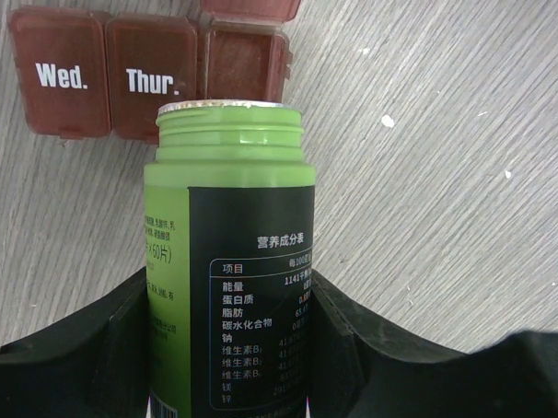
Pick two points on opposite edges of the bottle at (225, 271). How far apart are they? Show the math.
True size ~ 4.4 cm
Opposite edges: (146, 271), (310, 271)
Apparent size = 310 - 146 = 164 px
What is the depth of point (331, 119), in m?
0.157
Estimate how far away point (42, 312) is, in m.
0.210
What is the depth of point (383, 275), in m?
0.200
